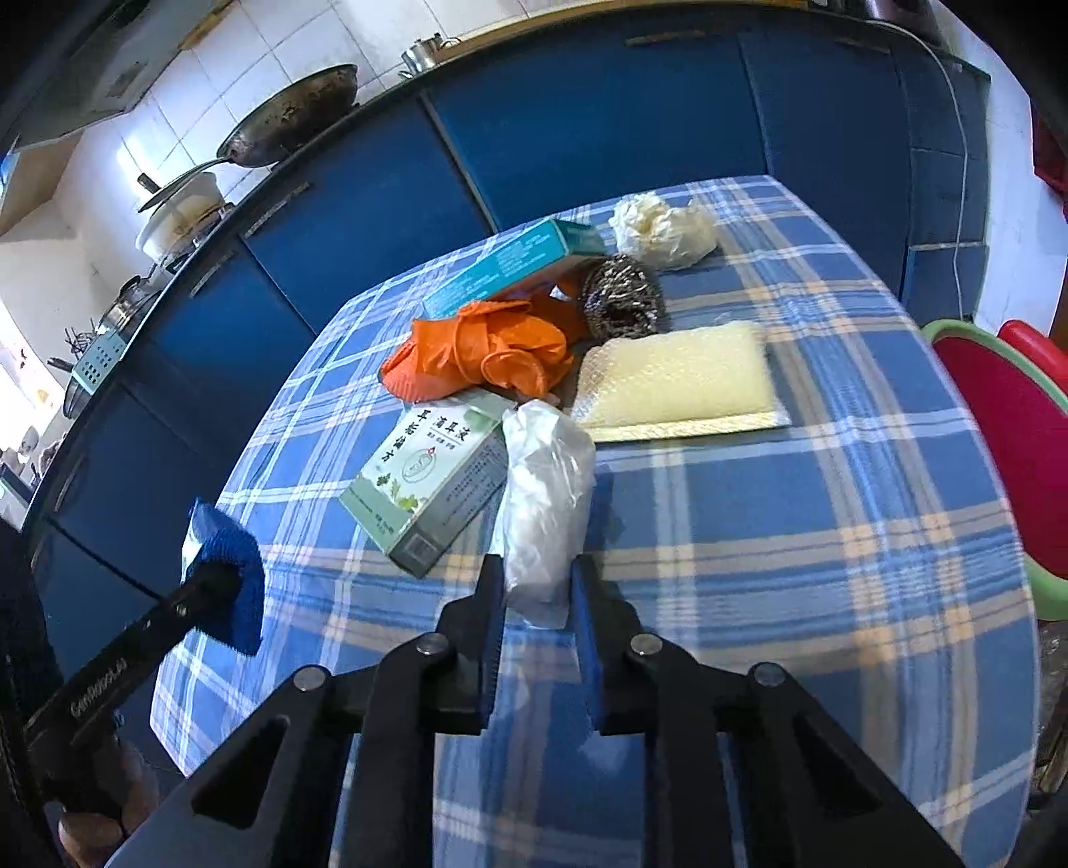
| the plastic bag at <539, 531> len (centimeters) | 7 |
| dist the orange glove at <509, 344> to the green carton at <439, 465> (centimeters) | 6 |
| the green carton at <439, 465> aperture needed (centimeters) | 8 |
| width of the plastic bag at <539, 531> (centimeters) | 3 |
| deeper object, the orange glove vs the plastic bag at <539, 531> | orange glove |
| Euclidean distance the teal box at <551, 248> to the plastic bag at <539, 531> (centimeters) | 12 |
